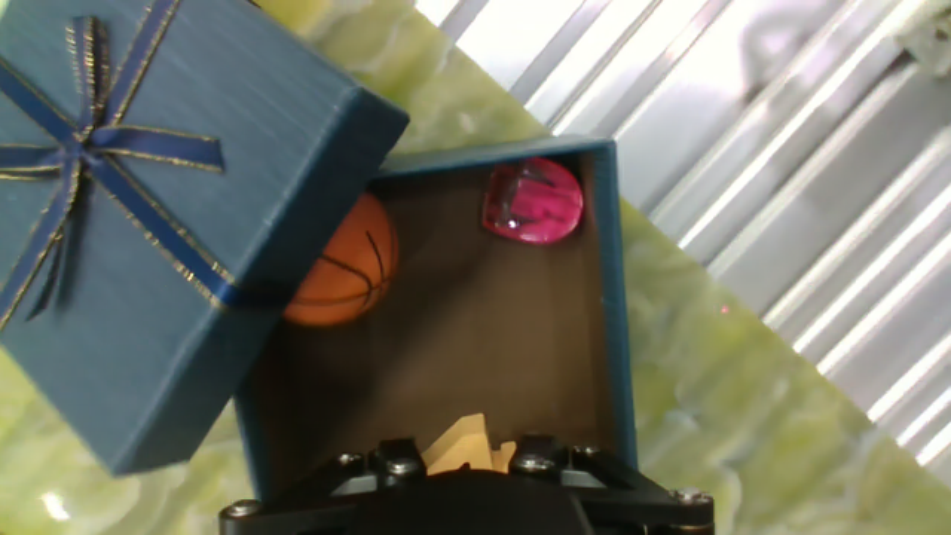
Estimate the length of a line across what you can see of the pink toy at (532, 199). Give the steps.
Actual size ≈ 4.1 cm
Endpoints: (489, 189), (581, 212)
Apparent size = √((581 - 489)² + (212 - 189)²) = 95 px
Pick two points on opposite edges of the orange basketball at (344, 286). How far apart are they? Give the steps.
Actual size ≈ 4.8 cm
Endpoints: (320, 324), (388, 218)
Apparent size = √((388 - 320)² + (324 - 218)²) = 126 px
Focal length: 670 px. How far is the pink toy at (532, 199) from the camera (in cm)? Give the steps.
Depth = focal length × actual size / apparent size = 670 × 4.1 / 95 = 28.9 cm
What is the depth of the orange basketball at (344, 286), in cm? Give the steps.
Depth = focal length × actual size / apparent size = 670 × 4.8 / 126 = 25.5 cm
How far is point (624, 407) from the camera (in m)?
0.26
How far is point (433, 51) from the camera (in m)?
0.28
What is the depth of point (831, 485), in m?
0.35
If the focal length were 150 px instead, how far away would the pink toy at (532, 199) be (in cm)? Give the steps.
Depth = focal length × actual size / apparent size = 150 × 4.1 / 95 = 6.5 cm
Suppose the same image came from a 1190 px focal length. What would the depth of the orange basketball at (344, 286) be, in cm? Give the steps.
Depth = focal length × actual size / apparent size = 1190 × 4.8 / 126 = 45.3 cm
